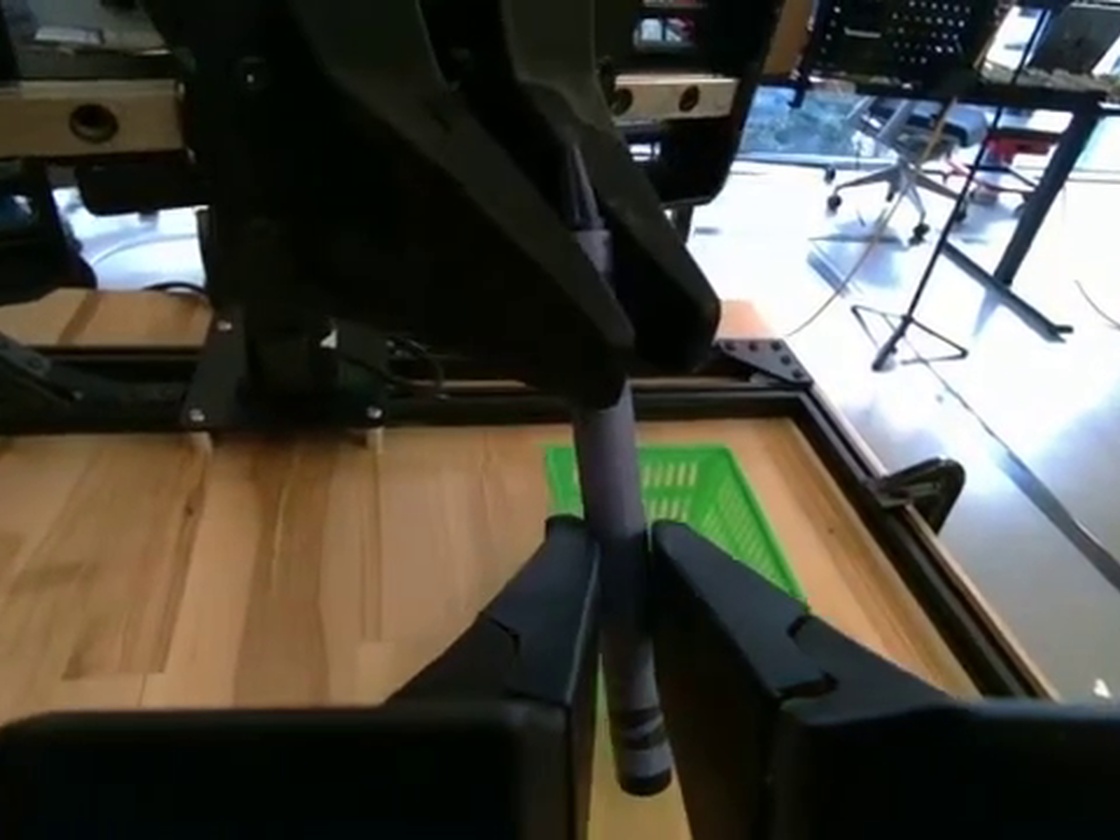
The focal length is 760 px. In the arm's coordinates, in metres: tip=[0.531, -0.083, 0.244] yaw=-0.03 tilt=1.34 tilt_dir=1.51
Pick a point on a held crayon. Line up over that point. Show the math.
Held crayon: at (610, 500)
Spot straight below the gripper: (633, 548)
Gap right in the picture ≈ -0.005 m
Gap up in the picture ≈ -0.001 m
Picture right, in the arm's axes = (cos(yaw), sin(yaw)) = (cos(-0.03), sin(-0.03)) = (1.000, -0.030)
Picture up, in the arm's axes = (-sin(yaw), cos(yaw)) = (0.030, 1.000)
Move = gap right × picture right + gap up × picture up = -0.005 × (1.000, -0.030) + (-0.001) × (0.030, 1.000) = (-0.005, -0.001) m
Target = tip + move = (0.531, -0.083) + (-0.005, -0.001) = (0.526, -0.084) m
Length of the move = √((-0.005)² + (-0.001)²) = 0.005 m
Already lined up (within 0.02 m)? 0.005 < 0.02, so yes
